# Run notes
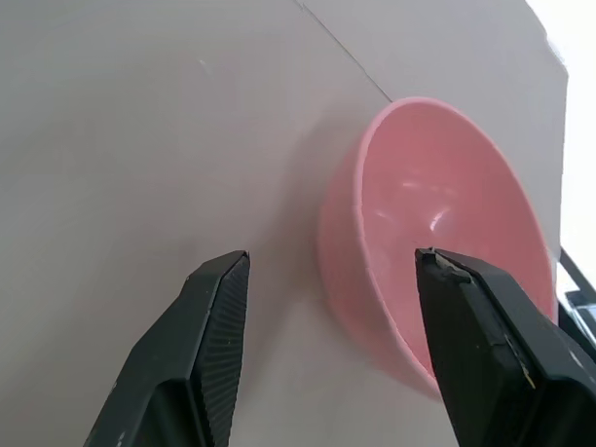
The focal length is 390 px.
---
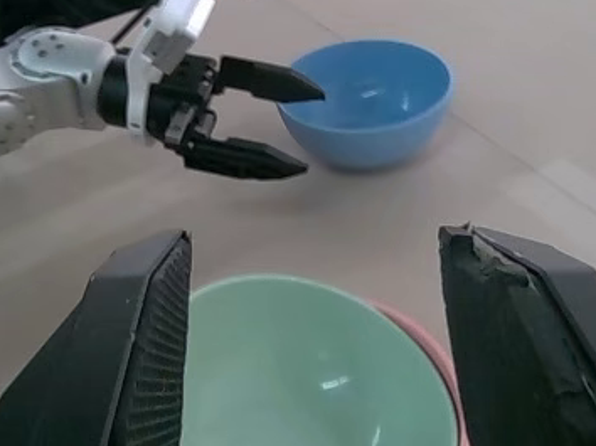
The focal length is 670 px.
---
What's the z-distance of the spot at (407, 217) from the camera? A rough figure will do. The depth is 46 centimeters.
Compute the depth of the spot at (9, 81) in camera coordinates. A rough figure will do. That's 39 centimeters.
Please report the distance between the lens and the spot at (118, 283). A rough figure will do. Around 8 centimeters.
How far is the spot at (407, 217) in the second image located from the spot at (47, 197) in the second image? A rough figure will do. Just about 27 centimeters.
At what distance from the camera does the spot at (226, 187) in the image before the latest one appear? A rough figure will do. It's roughly 18 centimeters from the lens.
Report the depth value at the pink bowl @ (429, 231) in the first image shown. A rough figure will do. 24 centimeters, roughly.
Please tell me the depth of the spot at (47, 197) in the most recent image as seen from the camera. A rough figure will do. It's roughly 50 centimeters from the lens.
